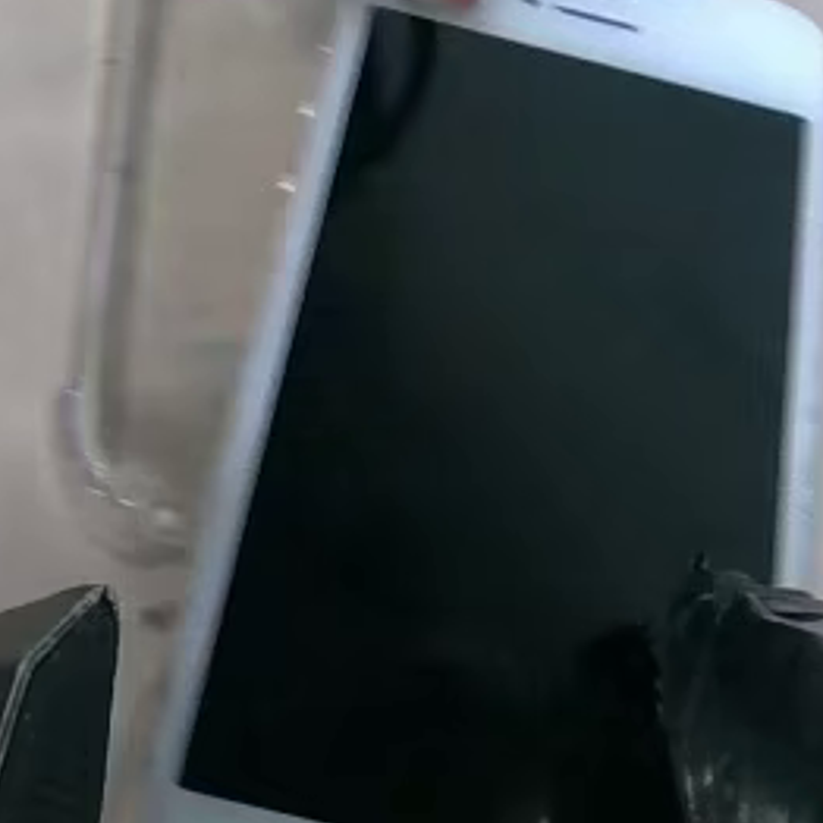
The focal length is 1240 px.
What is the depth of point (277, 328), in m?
0.120
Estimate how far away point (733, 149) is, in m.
0.134
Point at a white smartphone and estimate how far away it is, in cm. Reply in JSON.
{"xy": [617, 114], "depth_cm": 13.3}
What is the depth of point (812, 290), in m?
0.131
